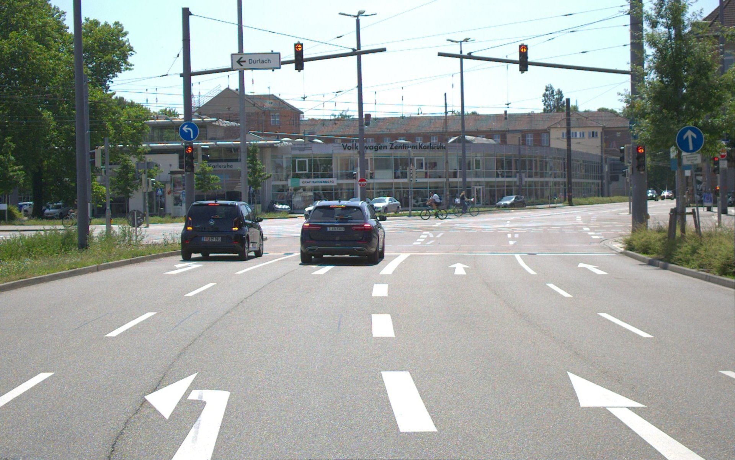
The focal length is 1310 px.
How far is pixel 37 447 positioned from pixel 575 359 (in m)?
6.21

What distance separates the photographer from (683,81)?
31647 mm

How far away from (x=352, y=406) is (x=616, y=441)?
2190 mm

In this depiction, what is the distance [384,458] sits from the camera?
7898 millimetres

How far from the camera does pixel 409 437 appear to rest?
8.64 meters

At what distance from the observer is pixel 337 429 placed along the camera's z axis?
8.93 m

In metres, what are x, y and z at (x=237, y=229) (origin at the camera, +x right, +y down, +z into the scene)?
(-3.11, 0.10, 31.98)

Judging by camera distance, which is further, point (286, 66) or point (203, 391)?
point (286, 66)

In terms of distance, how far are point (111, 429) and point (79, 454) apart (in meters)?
0.78

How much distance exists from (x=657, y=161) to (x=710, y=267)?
13.6 meters

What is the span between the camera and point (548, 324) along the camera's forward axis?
16442 millimetres

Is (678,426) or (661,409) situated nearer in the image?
(678,426)

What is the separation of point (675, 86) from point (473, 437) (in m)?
23.8

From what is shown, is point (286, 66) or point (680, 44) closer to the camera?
point (680, 44)

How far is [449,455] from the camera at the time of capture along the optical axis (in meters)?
7.98

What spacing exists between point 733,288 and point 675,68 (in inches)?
412

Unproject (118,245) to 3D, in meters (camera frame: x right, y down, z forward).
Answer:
(-5.91, 0.49, 31.42)

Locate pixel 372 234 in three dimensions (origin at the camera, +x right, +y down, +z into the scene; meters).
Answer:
(0.17, 0.22, 30.31)

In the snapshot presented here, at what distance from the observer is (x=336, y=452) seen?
816 cm

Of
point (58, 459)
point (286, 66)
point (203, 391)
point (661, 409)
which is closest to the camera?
point (58, 459)

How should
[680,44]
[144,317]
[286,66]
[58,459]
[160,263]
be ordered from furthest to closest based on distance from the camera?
[286,66] → [680,44] → [160,263] → [144,317] → [58,459]

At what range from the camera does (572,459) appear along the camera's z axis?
26.2ft

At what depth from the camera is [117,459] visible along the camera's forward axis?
7.91 m
